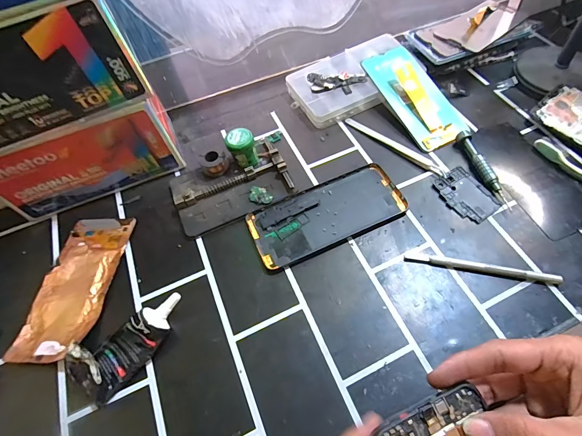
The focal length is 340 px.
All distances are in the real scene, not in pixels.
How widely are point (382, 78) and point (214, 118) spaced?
0.755 ft

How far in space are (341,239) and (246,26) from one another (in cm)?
29.1

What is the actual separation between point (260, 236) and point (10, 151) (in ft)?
0.79

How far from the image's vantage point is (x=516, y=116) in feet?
1.33

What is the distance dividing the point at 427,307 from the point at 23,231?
440 millimetres

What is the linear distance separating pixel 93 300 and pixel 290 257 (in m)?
0.19

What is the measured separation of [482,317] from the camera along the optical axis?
28.9 cm

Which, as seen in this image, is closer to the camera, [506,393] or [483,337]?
[506,393]

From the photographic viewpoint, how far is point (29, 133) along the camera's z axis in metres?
0.33

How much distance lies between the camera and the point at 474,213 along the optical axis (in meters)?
0.34

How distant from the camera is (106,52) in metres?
0.31

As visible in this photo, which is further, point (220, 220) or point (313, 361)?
point (220, 220)

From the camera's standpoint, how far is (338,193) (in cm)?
37.8

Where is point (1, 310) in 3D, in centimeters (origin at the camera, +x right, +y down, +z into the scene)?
(-27.8, 9.0, 36.4)

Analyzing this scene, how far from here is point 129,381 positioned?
0.988ft

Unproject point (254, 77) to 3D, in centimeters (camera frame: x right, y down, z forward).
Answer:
(-5.4, -21.9, 54.2)

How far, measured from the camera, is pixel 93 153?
37.9cm

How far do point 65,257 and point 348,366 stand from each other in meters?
0.31

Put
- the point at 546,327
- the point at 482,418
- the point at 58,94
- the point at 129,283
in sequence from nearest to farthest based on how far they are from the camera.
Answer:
the point at 482,418
the point at 546,327
the point at 58,94
the point at 129,283

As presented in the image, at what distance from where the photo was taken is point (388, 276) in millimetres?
322

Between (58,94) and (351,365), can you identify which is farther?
(58,94)

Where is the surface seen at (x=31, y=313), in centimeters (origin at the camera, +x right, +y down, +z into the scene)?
(-24.3, 9.1, 35.2)

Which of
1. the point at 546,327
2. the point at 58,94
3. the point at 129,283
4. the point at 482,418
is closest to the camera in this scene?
the point at 482,418
